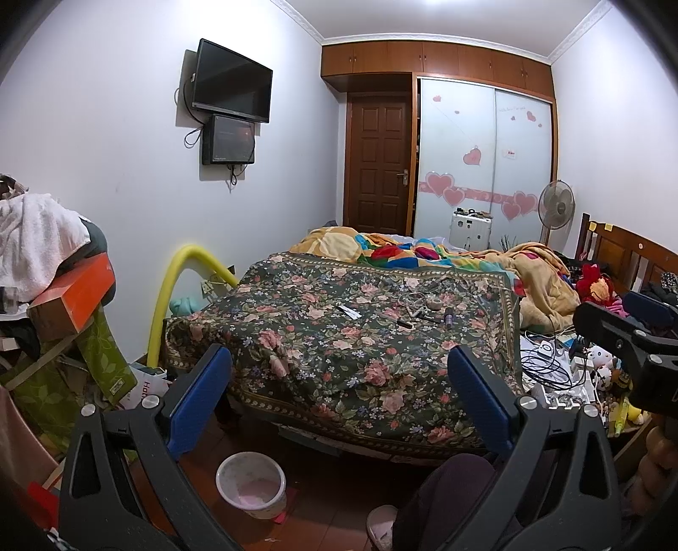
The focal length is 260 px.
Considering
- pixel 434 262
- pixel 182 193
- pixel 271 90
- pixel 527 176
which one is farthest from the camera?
pixel 527 176

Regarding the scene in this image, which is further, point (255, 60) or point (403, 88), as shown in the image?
point (403, 88)

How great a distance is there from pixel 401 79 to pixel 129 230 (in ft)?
9.001

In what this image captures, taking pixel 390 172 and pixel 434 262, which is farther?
pixel 390 172

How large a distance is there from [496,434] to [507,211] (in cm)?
264.6

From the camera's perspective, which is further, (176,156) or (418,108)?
(418,108)

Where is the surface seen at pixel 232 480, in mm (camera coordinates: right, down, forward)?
(-298, 578, 507)

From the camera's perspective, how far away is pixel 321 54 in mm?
2075

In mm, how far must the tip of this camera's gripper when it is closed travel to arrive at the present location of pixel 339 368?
458

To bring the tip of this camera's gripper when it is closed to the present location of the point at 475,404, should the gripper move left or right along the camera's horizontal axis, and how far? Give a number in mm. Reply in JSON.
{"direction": "right", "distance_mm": 54}

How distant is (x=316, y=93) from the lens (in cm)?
219.0

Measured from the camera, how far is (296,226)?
2367 mm

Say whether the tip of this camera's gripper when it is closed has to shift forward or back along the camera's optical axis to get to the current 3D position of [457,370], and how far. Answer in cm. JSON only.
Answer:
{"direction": "back", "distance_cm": 3.0}

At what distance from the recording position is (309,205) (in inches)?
100.76

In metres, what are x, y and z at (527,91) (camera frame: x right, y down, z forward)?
(1.849, -1.788, 1.558)

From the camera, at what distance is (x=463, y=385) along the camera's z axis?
94 mm

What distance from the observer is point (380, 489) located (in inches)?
23.49

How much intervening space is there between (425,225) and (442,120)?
3.500ft

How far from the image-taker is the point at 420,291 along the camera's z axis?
0.856m

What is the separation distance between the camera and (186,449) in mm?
66

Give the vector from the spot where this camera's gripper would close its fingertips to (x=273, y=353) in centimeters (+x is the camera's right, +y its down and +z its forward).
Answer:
(-15.0, 14.7, 43.0)

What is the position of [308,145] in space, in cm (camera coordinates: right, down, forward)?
(-29.9, -123.4, 229.3)

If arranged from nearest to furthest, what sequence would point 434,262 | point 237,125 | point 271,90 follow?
point 434,262 → point 237,125 → point 271,90

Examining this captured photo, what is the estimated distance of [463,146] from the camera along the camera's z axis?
2.043m

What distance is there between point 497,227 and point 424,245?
138.0cm

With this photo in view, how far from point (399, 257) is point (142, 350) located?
1286 millimetres

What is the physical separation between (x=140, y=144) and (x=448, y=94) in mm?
2503
